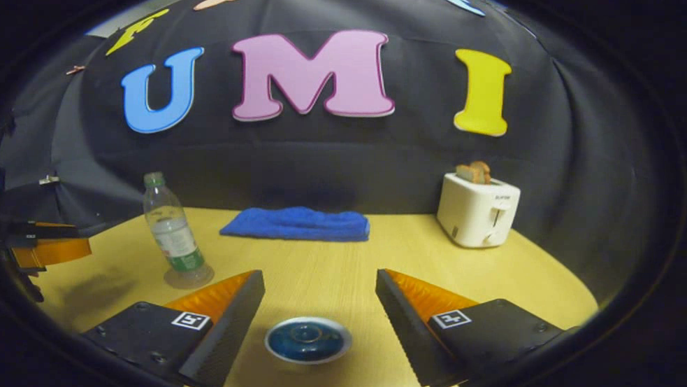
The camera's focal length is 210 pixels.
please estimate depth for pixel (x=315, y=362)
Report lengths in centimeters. 13.4 cm
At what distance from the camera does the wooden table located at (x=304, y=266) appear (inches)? 13.6 in
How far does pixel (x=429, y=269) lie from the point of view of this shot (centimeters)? 33.4 cm
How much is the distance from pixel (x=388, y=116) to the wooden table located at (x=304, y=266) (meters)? 0.387 m
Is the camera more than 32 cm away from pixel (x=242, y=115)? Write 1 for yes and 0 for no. 1
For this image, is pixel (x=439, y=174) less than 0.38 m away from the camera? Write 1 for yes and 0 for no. 0
